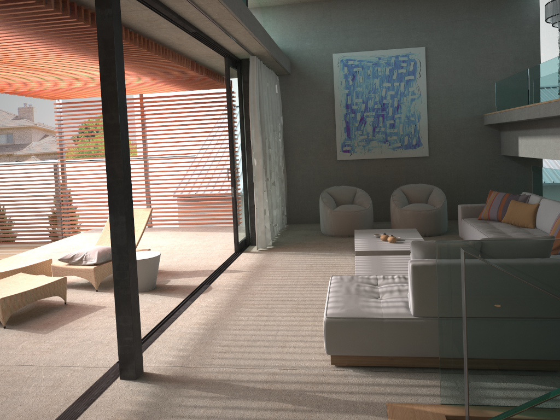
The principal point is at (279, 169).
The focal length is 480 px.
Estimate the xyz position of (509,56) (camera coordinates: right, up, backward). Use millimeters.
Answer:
(4203, 2067, -8853)

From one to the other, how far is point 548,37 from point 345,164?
14.3 ft

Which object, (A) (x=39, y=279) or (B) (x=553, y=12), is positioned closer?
(A) (x=39, y=279)

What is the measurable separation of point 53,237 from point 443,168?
8.34m

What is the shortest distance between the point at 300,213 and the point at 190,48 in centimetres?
424

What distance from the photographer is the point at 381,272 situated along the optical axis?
489cm

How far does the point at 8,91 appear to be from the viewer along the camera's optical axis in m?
8.52

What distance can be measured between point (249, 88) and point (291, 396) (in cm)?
529

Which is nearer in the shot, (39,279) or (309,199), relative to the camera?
(39,279)

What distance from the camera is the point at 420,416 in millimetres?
2753

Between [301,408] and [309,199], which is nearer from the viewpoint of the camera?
[301,408]

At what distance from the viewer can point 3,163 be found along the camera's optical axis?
2020cm

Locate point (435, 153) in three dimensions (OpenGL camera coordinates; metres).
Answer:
(2.94, 0.29, -9.14)

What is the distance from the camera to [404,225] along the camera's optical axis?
25.7 feet

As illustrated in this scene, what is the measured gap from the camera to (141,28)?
540 centimetres

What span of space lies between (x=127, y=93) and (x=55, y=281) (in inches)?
217

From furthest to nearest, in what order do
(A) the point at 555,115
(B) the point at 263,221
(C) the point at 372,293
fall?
(B) the point at 263,221, (A) the point at 555,115, (C) the point at 372,293

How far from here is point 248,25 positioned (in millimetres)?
5647

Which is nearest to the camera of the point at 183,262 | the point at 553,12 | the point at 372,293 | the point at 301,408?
the point at 301,408

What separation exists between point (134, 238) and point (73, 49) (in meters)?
3.01

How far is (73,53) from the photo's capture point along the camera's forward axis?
5661mm

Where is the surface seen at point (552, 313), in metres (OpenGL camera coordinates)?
(1.55, -0.82, -2.74)

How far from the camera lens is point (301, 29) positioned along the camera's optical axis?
30.8 ft
